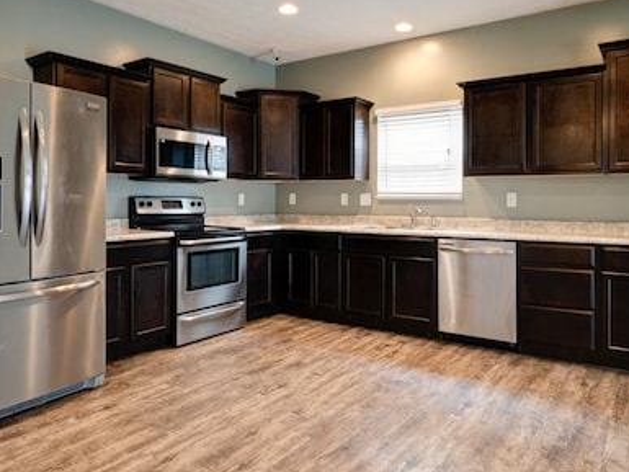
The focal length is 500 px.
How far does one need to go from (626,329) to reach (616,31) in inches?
91.4

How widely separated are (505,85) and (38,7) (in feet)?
12.2

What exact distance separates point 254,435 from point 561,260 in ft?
8.07

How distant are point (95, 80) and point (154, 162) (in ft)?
2.49

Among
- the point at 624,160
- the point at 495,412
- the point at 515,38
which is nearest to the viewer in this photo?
the point at 495,412

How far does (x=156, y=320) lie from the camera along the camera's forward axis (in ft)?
13.1

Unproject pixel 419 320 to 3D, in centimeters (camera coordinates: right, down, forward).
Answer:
(91, 72, 433)

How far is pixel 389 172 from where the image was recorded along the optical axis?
5.15 meters

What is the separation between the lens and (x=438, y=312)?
4212 mm

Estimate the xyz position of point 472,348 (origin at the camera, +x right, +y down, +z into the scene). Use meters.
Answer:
(1.28, 0.90, 4.04)

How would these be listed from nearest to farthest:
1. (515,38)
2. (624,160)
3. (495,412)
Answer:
(495,412) → (624,160) → (515,38)

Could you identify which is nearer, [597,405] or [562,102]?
[597,405]

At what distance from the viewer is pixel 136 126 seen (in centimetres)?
408

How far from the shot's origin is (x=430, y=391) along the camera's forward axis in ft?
10.4

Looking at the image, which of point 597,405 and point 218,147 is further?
point 218,147

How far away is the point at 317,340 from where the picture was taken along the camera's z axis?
14.1 feet

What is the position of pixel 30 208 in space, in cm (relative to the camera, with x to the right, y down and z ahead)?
(-154, -16, 279)

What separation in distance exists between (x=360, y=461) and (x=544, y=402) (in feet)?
4.24

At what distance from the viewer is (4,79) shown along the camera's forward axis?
2.66m

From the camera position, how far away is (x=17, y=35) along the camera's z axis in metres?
3.64

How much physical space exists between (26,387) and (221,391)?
1051 millimetres

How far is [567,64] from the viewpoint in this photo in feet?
13.1

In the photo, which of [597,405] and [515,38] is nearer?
[597,405]
